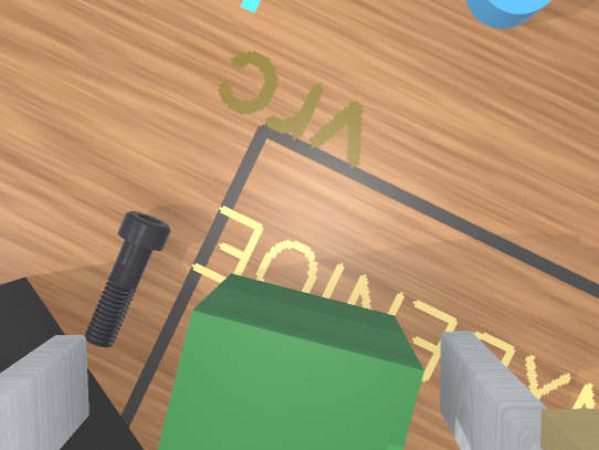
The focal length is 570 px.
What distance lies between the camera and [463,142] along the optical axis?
0.496ft

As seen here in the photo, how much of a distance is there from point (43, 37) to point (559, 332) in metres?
0.161

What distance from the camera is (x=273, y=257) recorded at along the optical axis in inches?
6.13

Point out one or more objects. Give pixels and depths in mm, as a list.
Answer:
- bolt [126, 274]: 148 mm
- cube [287, 387]: 111 mm
- block [11, 335]: 139 mm

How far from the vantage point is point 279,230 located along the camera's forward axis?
6.10 inches

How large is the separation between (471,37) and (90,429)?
0.141m

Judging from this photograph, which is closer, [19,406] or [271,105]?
[19,406]

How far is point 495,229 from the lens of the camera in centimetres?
15.2

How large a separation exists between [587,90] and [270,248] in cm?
9.4

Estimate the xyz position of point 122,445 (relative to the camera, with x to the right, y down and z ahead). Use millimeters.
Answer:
(-47, 58, 153)

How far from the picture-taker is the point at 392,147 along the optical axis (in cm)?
15.2

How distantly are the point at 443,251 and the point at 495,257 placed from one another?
1.4 centimetres

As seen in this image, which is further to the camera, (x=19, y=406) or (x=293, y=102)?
(x=293, y=102)

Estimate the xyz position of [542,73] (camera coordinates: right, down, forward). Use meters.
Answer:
(0.064, -0.040, 0.149)

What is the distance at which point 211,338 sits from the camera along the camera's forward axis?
0.111m

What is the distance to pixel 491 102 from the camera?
0.150m

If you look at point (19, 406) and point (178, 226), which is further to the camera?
point (178, 226)

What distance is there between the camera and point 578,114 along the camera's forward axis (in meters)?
0.149
